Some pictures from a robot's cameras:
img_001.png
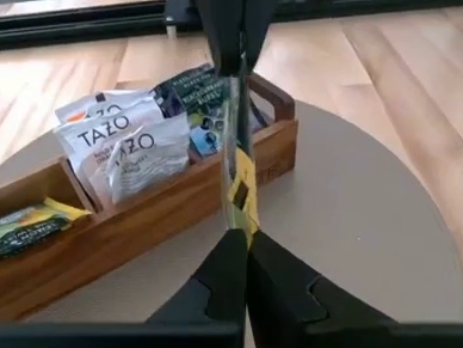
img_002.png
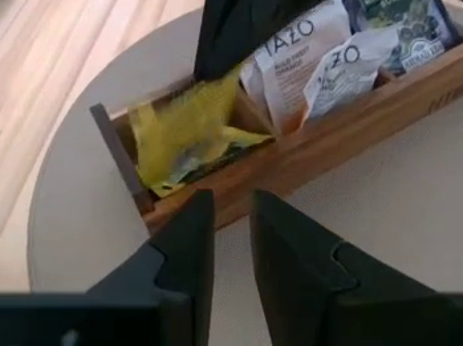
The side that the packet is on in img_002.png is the right.
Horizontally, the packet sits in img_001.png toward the left.
